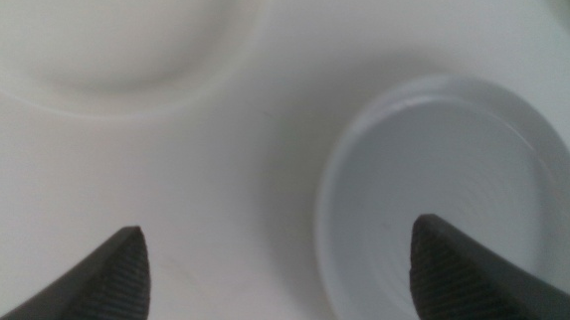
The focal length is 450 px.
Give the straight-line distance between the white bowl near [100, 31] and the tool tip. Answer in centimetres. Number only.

17.7

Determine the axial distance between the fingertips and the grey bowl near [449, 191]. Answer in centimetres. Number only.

14.6

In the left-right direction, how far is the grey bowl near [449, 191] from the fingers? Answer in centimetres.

right 10.6

